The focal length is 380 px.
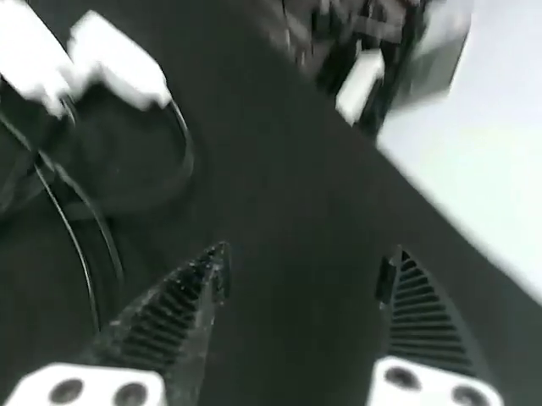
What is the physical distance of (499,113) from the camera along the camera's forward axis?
510 millimetres

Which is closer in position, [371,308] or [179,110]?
[179,110]

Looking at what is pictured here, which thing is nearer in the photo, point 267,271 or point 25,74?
point 25,74

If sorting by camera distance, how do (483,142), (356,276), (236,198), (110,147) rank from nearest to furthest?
1. (110,147)
2. (236,198)
3. (356,276)
4. (483,142)

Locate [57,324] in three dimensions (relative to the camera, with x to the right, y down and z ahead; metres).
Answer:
(-0.112, 0.068, 0.207)

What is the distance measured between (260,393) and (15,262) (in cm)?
16.7

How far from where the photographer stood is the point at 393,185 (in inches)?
13.17

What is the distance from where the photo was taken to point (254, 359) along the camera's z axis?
25.4 cm

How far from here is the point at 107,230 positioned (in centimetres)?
22.5

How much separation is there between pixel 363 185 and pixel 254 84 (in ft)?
0.398

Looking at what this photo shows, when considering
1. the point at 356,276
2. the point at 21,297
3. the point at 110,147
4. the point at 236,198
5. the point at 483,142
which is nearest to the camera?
the point at 21,297

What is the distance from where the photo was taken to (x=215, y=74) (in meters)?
0.274

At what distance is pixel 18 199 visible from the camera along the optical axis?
0.208 meters

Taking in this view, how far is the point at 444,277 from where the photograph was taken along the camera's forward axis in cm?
34.5

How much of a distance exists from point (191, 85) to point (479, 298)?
0.320 metres

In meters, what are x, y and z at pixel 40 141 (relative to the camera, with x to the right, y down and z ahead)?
(-0.127, -0.031, 0.217)

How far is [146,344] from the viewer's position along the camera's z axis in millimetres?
84

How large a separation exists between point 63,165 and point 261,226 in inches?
5.09

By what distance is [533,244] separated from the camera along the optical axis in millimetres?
424

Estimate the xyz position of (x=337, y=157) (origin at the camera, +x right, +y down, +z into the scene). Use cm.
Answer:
(5.8, -3.2, 31.1)

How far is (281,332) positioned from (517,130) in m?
0.412

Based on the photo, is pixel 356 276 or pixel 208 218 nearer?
pixel 208 218

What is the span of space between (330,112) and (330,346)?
182 mm
